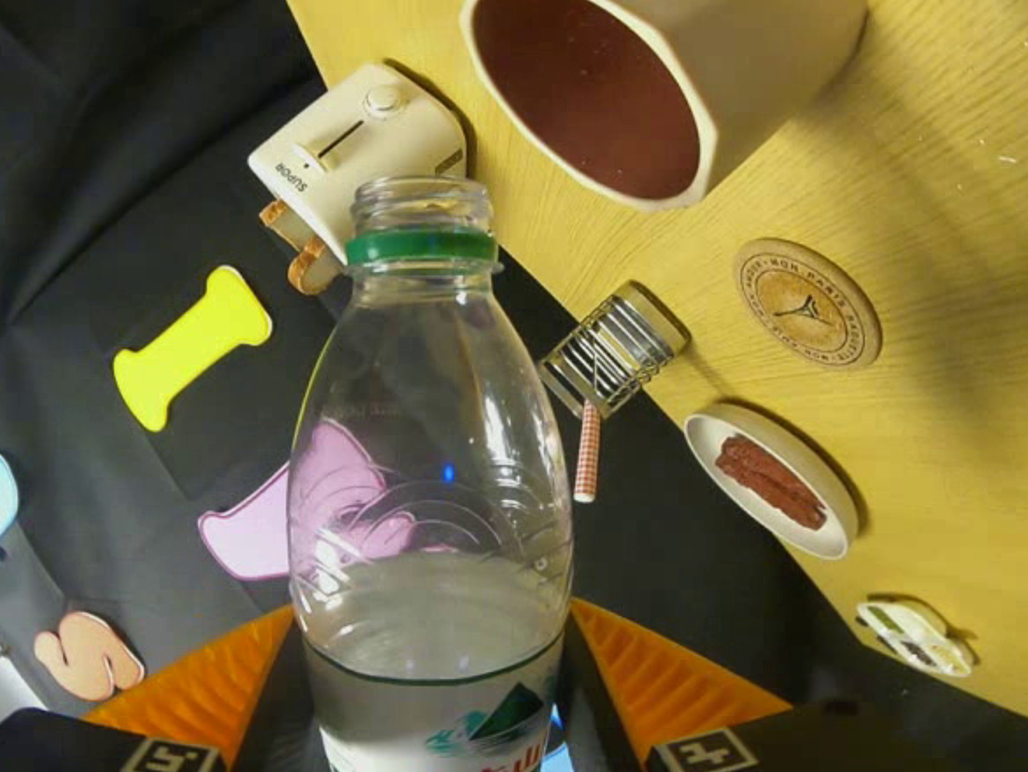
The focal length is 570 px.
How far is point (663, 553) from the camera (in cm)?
64.0
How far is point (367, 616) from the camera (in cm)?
9.7
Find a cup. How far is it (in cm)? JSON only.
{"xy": [663, 44], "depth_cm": 7.9}
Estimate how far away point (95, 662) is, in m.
0.789
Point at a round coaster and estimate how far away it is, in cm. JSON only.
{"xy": [807, 304], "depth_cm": 26.4}
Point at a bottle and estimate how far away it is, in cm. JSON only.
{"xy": [430, 527], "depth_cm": 9.8}
